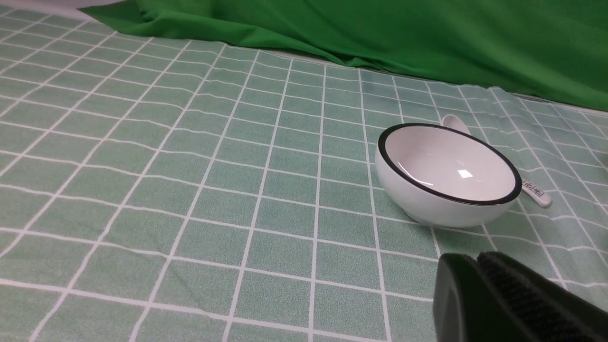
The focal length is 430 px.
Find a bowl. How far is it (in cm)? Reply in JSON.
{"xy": [450, 179], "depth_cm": 38.3}
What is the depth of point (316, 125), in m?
0.468
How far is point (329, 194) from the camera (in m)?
0.374
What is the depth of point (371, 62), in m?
0.632
